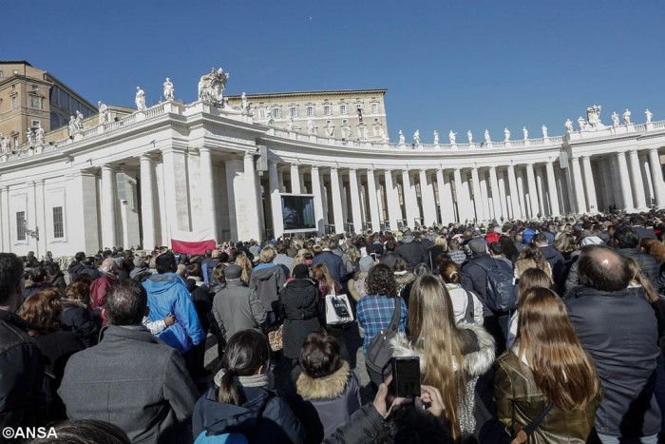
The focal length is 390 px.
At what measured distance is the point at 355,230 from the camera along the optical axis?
38.3 m

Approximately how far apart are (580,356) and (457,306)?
2189mm

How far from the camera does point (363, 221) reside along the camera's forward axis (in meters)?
40.3

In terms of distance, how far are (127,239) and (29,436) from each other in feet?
94.1

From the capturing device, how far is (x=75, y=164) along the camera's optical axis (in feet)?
92.9

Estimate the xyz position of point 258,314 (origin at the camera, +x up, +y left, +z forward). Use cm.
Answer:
(-143, 114, 597)

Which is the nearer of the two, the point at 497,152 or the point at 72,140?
the point at 72,140

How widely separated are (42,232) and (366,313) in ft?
117

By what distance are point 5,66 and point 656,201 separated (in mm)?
84441

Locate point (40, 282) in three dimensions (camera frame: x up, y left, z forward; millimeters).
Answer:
(-997, 4789, 6316)

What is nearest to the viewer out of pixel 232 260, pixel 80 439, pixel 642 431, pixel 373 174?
pixel 80 439

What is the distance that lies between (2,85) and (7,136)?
7.03 m

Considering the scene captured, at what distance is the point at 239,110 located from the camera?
28203 mm

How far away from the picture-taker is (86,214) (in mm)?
28234

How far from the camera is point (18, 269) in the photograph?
283cm

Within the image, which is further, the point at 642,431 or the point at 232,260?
the point at 232,260

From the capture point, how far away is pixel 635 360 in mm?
2846

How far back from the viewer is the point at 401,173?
45375 mm

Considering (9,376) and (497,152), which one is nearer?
(9,376)

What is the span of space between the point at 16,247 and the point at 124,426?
3952cm

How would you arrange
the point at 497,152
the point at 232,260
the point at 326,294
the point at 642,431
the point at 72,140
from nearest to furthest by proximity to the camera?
the point at 642,431
the point at 326,294
the point at 232,260
the point at 72,140
the point at 497,152

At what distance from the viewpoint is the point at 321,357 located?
284cm

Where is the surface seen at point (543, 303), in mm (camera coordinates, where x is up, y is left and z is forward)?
(-546, -1413, 2576)
